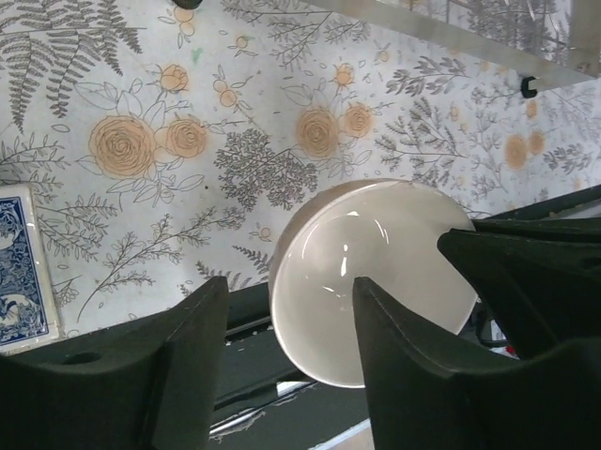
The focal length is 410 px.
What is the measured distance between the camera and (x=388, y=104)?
0.359 metres

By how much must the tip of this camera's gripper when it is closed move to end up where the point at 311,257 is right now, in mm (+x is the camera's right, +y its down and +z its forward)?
(9, -3, 65)

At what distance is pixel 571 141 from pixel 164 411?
0.584 m

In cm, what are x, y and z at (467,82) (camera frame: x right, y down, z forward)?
(16.7, -14.3, 40.5)

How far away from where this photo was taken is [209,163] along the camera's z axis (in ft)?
0.936

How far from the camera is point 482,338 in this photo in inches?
16.84

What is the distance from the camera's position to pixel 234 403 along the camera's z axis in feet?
1.005

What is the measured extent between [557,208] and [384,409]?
20.16 inches

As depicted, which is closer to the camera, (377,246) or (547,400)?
(547,400)

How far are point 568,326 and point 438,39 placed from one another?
293 millimetres

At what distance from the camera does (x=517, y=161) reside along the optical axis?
45.6 centimetres

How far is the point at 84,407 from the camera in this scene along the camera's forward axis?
49 mm

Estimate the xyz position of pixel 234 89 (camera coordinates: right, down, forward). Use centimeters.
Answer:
(-4.8, -9.7, 29.0)

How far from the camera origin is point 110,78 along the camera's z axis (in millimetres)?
251

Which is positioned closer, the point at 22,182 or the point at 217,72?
the point at 22,182

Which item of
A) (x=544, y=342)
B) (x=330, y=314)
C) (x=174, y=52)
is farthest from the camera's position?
(x=174, y=52)

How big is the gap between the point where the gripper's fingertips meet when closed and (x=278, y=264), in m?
0.039

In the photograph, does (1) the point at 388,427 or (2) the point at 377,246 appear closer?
(1) the point at 388,427

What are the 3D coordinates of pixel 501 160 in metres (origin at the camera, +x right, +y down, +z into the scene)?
(0.220, -0.070, 0.441)

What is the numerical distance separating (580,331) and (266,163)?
219 millimetres

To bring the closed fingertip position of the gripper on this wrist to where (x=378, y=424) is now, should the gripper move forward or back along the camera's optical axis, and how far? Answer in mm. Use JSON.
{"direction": "back", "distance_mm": 50}

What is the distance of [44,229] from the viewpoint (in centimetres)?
24.0

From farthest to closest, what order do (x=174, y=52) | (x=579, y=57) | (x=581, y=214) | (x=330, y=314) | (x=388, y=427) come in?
(x=581, y=214) → (x=579, y=57) → (x=174, y=52) → (x=330, y=314) → (x=388, y=427)

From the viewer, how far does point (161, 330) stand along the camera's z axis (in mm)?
90

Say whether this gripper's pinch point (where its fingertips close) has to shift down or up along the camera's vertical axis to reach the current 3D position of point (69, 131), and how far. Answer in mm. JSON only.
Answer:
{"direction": "up", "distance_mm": 77}

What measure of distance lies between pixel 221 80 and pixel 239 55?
0.024m

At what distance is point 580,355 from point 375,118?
13.29 inches
